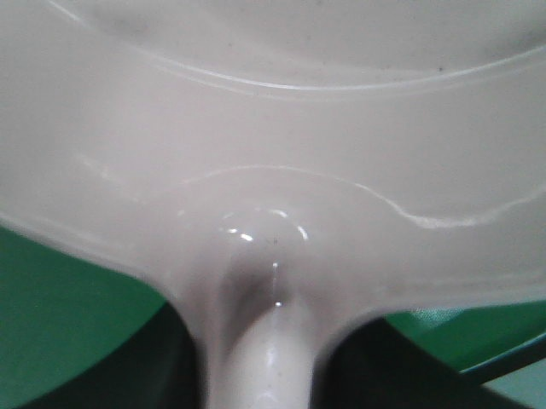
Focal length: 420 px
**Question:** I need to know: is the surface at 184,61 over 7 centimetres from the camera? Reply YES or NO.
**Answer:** YES

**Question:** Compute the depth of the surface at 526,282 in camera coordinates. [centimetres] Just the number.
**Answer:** 12.8

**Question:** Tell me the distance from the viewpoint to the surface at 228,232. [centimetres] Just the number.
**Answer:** 11.1

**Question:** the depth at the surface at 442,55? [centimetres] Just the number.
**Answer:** 10.8

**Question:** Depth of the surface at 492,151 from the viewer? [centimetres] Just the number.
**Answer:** 10.7

